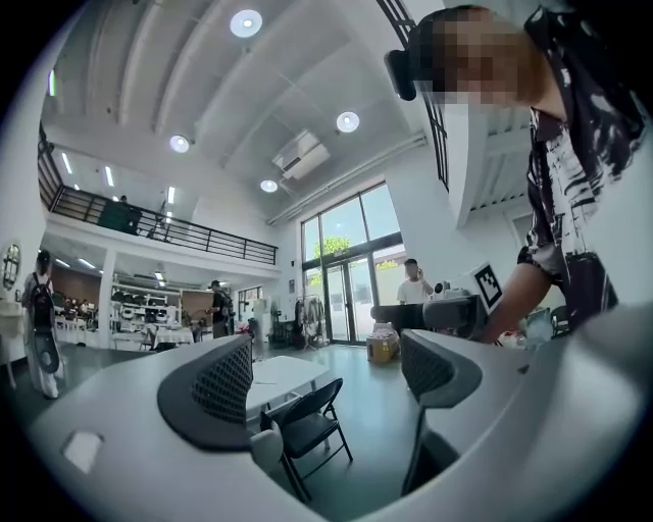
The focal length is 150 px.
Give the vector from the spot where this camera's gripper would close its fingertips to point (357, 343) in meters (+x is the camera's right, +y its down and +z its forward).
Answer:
(0.826, 2.382, 4.014)

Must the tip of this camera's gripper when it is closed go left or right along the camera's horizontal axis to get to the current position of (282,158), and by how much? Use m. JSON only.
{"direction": "left", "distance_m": 1.411}

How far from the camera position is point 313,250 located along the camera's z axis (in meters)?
5.726

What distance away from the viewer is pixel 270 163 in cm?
489.1

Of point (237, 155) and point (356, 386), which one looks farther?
point (237, 155)

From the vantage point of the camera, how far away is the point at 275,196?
6.320m

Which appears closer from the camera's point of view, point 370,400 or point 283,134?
point 370,400

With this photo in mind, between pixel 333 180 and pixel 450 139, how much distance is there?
383.5cm

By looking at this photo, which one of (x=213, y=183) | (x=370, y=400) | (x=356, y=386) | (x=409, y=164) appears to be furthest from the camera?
(x=213, y=183)

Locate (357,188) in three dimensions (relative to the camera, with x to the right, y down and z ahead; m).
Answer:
(0.937, -2.342, 4.729)

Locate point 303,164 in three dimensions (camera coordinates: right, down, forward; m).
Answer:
(-0.844, -3.169, 4.627)

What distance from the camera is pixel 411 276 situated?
7.178 feet

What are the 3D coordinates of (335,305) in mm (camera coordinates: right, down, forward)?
(201, 1473, 4819)

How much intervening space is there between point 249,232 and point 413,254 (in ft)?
19.046

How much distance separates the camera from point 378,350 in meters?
2.863

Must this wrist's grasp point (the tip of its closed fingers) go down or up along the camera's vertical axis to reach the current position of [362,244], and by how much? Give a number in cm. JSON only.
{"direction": "up", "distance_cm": 51.6}

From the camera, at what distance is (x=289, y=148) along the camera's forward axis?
3879mm

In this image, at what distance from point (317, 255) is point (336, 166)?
325.7 centimetres

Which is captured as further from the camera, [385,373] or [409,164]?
[409,164]

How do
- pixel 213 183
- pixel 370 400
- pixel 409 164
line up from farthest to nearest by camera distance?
pixel 213 183, pixel 409 164, pixel 370 400

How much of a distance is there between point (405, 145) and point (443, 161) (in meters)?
1.716

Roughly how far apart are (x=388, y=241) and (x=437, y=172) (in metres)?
2.277

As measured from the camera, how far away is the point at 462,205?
6.483ft

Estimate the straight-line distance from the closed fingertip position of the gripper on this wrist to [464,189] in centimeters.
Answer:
258.1

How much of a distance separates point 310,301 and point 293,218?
3.545m

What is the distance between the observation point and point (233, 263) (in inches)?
185.75

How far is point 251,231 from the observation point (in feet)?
19.209
